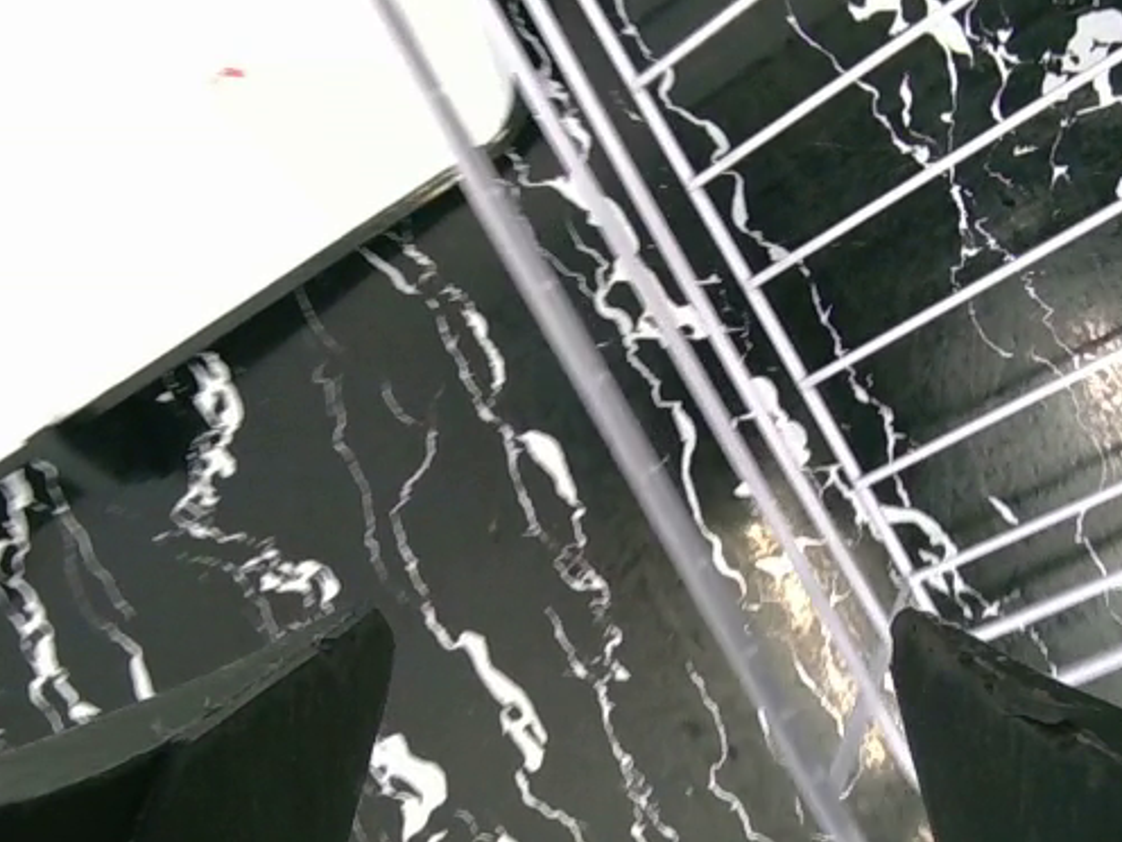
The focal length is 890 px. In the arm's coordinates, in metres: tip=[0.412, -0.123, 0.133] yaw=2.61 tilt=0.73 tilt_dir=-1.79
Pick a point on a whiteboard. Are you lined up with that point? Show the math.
Whiteboard: pixel (154, 139)
Where the gripper would land if lowered straight down: (752, 514)
Offset right in the picture ≈ -0.160 m
Offset up in the picture ≈ 0.103 m
Picture right, in the arm's axes = (cos(yaw), sin(yaw)) = (cos(2.61), sin(2.61)) = (-0.862, 0.507)
Picture up, in the arm's axes = (-sin(yaw), cos(yaw)) = (-0.507, -0.862)
Move = offset right × picture right + offset up × picture up = -0.160 × (-0.862, 0.507) + 0.103 × (-0.507, -0.862) = (0.086, -0.170) m
Target = tip + move = (0.412, -0.123) + (0.086, -0.170) = (0.498, -0.293) m
Distance to move = √(0.086² + (-0.170)²) = 0.191 m
Lined up (within 0.02 m)? 0.191 ≥ 0.02, so no
